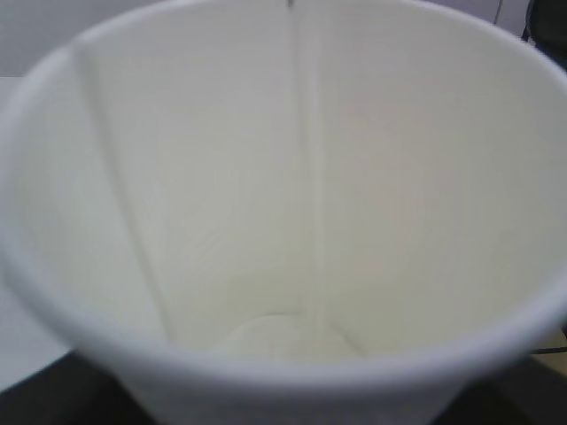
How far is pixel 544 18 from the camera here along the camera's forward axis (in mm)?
303
